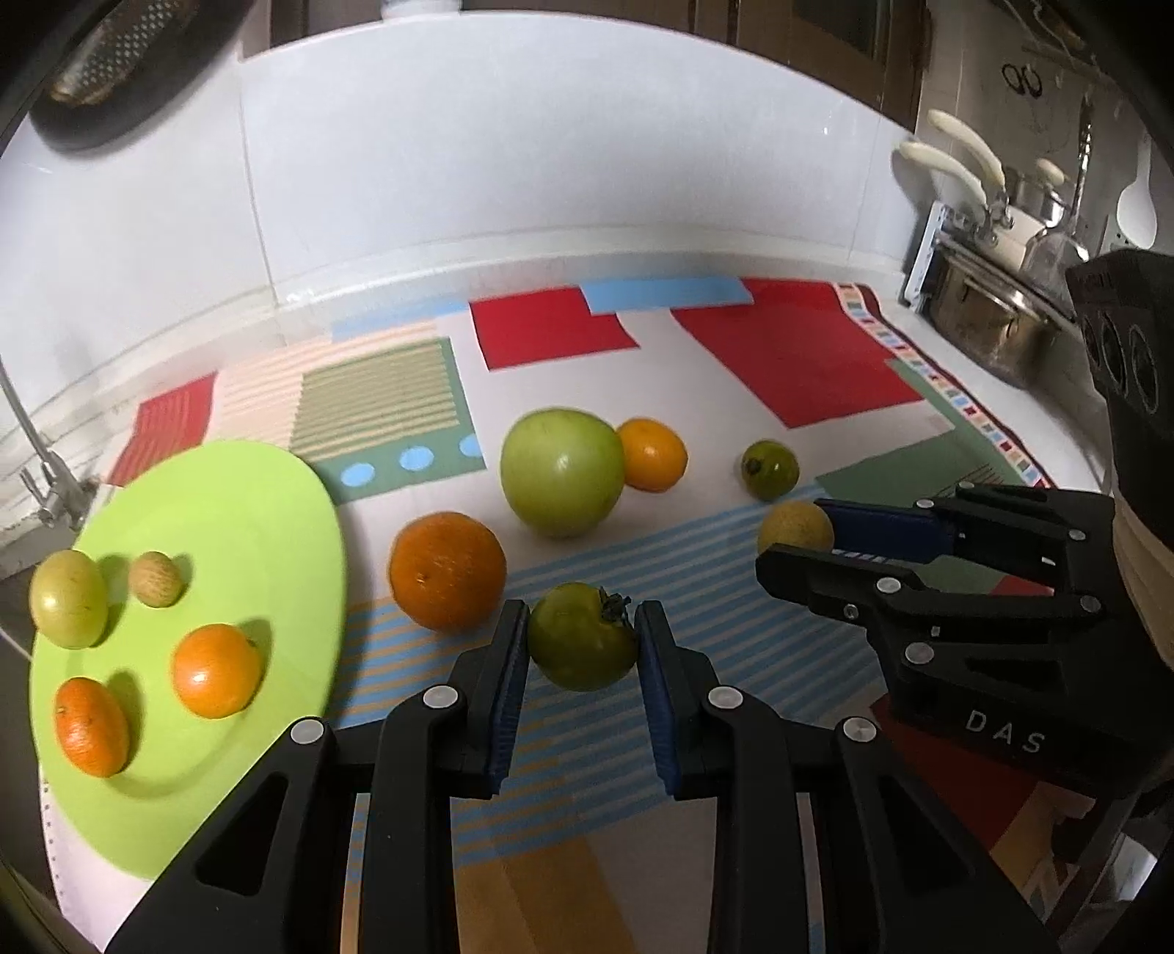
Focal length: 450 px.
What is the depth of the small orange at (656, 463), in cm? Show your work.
True size ≈ 3.4 cm
Endpoints: (648, 417), (661, 492)
Apparent size = √((661 − 648)² + (492 − 417)²) = 76 px
Depth = focal length × true size ÷ apparent size = 450 × 3.4 ÷ 76 = 20.1 cm
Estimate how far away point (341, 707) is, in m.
0.130
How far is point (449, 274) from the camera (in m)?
0.297
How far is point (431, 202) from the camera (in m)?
0.263
